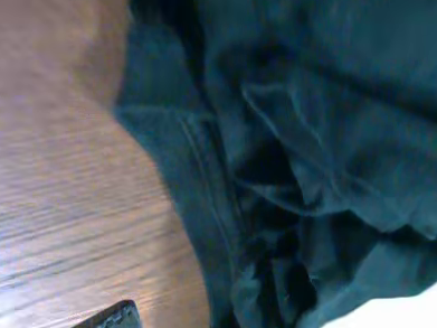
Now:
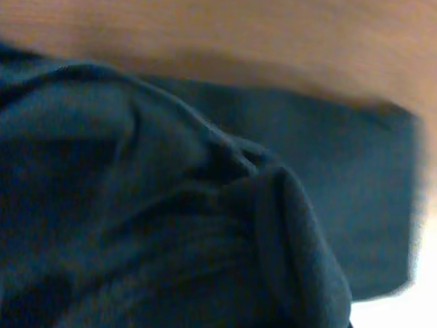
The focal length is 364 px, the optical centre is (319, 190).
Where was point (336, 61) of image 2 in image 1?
out of view
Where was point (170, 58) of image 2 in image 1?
out of view
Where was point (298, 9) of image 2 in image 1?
out of view
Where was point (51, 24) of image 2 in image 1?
out of view
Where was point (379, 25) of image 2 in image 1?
out of view
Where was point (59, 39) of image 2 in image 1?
out of view
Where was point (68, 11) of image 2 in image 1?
out of view
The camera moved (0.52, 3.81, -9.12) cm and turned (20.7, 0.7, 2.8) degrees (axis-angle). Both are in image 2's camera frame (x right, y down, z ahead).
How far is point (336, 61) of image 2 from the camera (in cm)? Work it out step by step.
Same point in image 1: out of view, so can't triangulate
Estimated depth ≈ 25.5 cm
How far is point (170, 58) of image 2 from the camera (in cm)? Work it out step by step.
Same point in image 1: out of view, so can't triangulate
Estimated depth ≈ 20.4 cm
